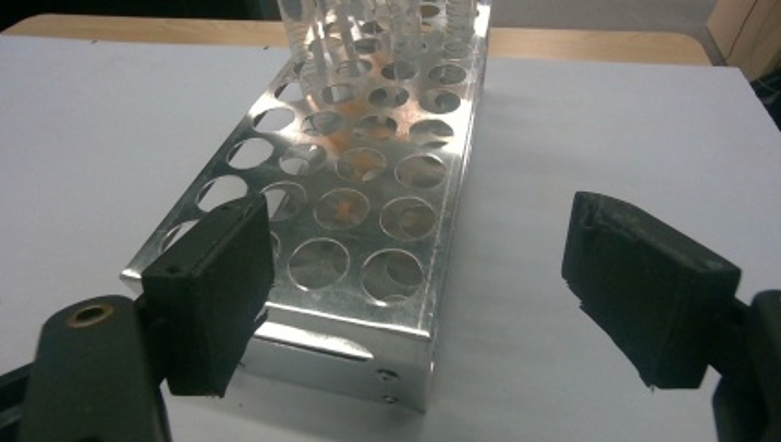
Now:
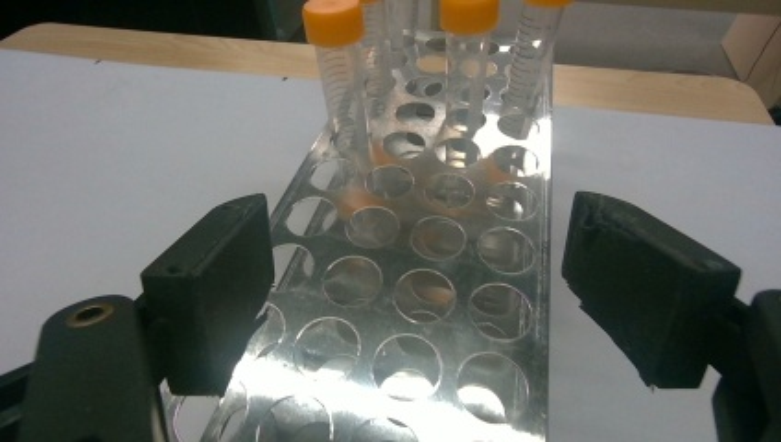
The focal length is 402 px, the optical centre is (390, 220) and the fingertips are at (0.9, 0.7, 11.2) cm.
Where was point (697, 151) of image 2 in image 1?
[635, 89]
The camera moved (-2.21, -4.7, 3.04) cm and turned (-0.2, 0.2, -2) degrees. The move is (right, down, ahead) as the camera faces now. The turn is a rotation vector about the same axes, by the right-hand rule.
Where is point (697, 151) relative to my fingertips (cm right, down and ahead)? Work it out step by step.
Match in image 1: (635, 89)
Lens distortion: small
With the camera's turn undone = (635, 89) rotated by (0.2, -0.2, 2) degrees = (638, 96)
Shift in x = 638 − 697 = -59 px
Pixels from centre = 638 − 390 = 248 px
Depth = (focal length × move right − pixels from centre × move ahead) ÷ shift = (402 × (-2.21) − 248 × 3.04) ÷ (-59) = (-888.42 − 753.92) ÷ (-59) = -1642.34 ÷ (-59) = 27.8 cm
Right of the camera ≈ 21.5 cm
Down from the camera ≈ -4.8 cm
From the fingertips = (right, down, depth) − fingertips = (21.5, -4.8, 27.8) − (0.9, 0.7, 11.2) = (20.6, -5.5, 16.6) cm
Between the fingers? no
